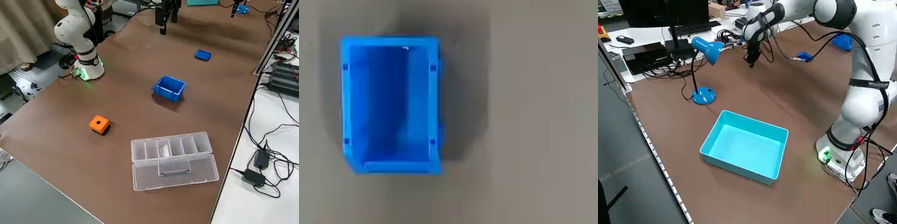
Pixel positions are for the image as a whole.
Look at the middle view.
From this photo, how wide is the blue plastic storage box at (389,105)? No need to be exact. 11 centimetres
